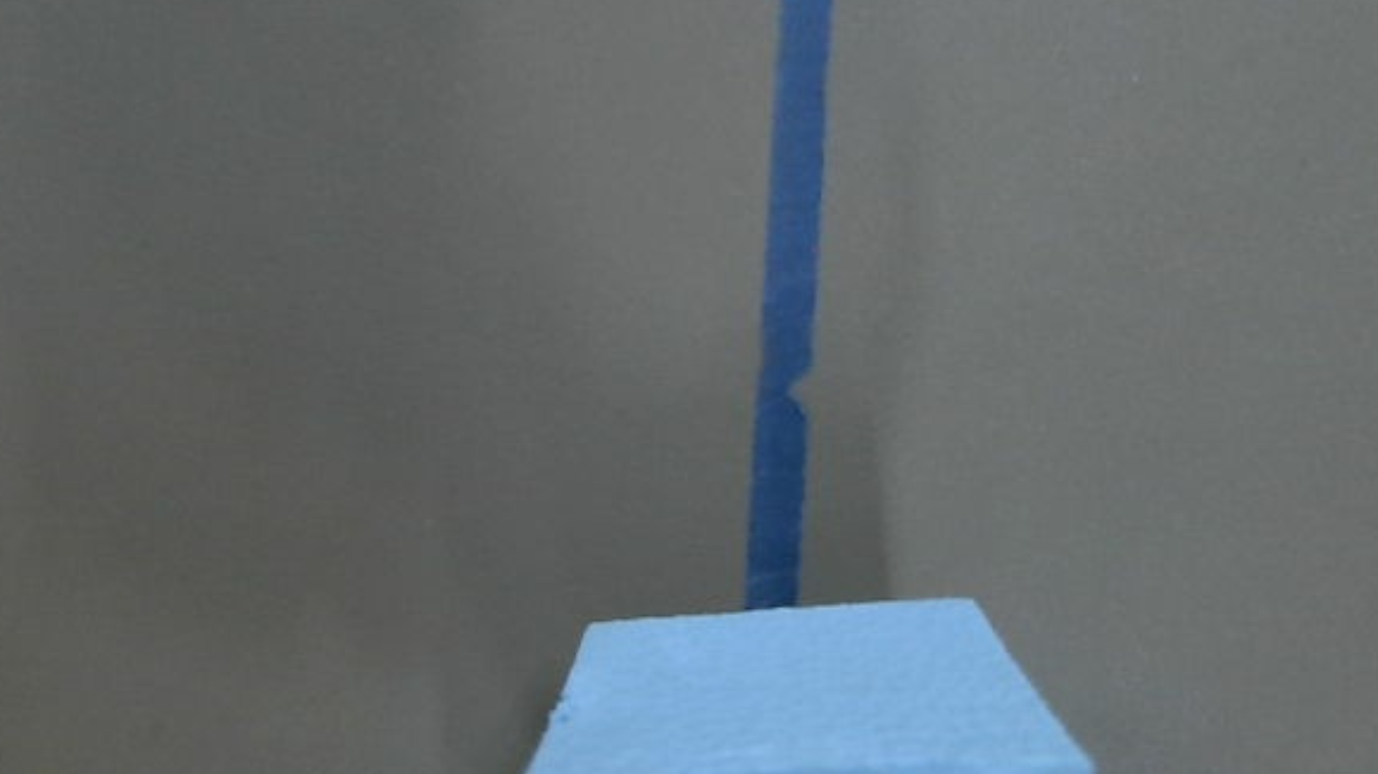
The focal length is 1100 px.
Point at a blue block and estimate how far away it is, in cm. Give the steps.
Location: (865, 739)
Edges: (543, 740), (1069, 740)
Apparent span = 1069 - 543 = 526 px
Actual span ≈ 6.0 cm
Depth = focal length * actual span / apparent span = 1100 * 6.0 / 526 = 12.5 cm
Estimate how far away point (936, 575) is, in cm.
20.2
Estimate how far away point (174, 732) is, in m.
0.198
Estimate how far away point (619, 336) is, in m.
0.202
